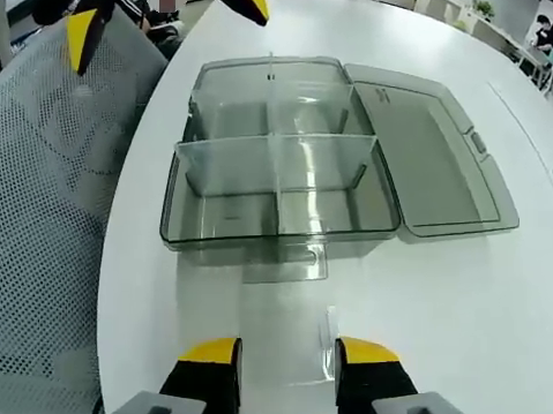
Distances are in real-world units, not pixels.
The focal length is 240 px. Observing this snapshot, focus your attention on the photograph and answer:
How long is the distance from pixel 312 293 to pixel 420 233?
7.1cm

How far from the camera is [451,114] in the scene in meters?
0.178

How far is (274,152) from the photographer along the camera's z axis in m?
0.132

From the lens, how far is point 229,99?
8.30 inches

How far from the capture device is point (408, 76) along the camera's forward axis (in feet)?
0.618

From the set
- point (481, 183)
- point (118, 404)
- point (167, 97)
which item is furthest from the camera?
point (167, 97)

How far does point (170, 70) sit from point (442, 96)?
0.324 metres

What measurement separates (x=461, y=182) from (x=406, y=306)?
11.9cm

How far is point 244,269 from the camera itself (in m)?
0.144

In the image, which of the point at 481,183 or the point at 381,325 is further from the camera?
the point at 481,183

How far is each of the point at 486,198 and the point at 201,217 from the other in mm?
220

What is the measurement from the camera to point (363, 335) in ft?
0.403

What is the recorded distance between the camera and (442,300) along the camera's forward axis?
0.426 feet

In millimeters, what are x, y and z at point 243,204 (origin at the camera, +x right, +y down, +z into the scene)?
(-23, -2, 165)

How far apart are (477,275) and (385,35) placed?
1.414 ft

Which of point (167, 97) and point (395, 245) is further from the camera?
point (167, 97)

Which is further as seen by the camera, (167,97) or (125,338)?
(167,97)

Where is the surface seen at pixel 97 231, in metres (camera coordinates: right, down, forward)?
(-0.166, 0.018, 0.181)

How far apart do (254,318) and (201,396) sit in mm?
74

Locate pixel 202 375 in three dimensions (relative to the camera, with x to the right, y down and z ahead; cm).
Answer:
(-2.6, 5.7, 6.6)

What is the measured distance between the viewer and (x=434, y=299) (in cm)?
13.1

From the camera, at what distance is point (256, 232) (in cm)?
15.5

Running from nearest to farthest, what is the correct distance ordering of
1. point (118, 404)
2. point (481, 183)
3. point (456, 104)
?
point (118, 404) → point (481, 183) → point (456, 104)
